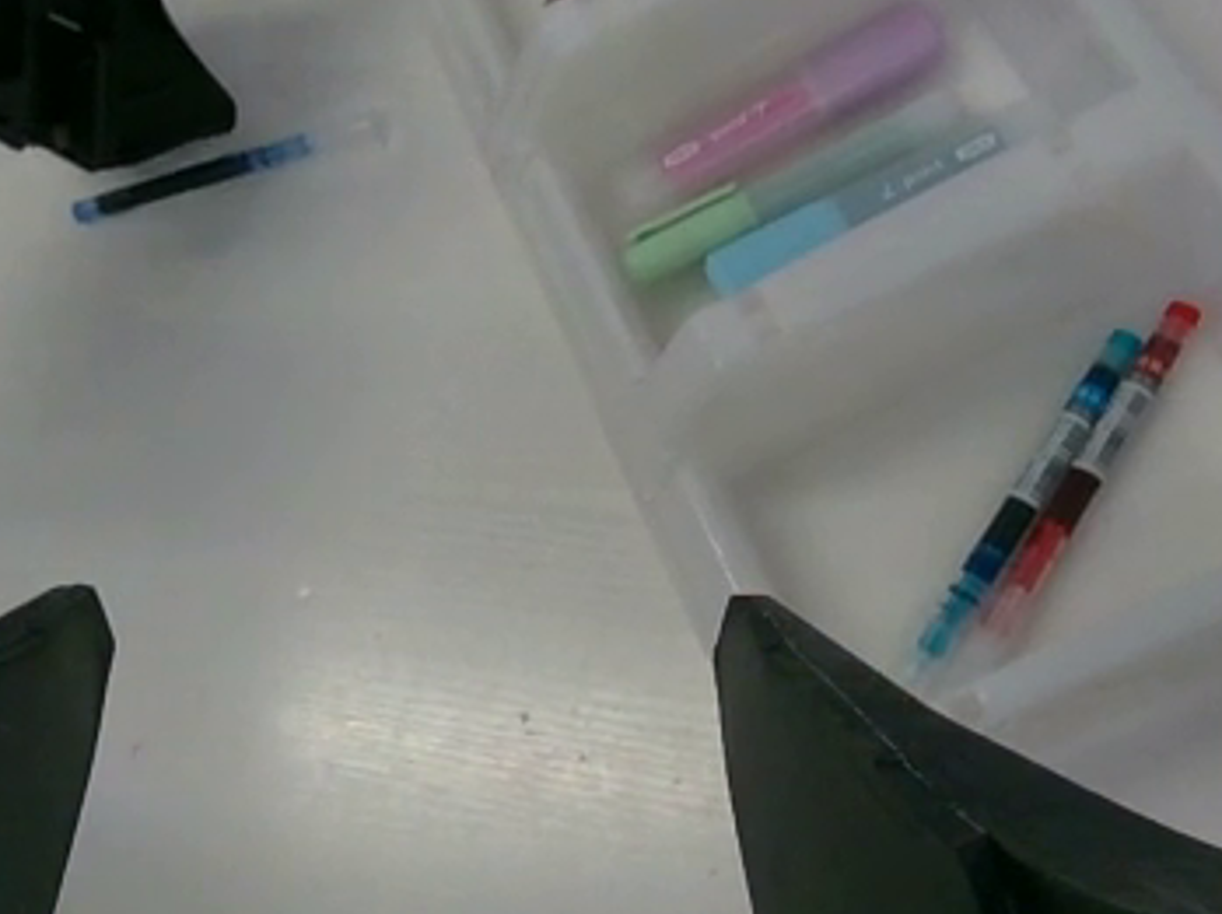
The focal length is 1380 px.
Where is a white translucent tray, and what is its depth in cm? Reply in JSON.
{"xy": [821, 435], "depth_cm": 42.3}
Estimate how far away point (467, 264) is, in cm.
50.4
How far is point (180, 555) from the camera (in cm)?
50.9
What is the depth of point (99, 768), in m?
0.493
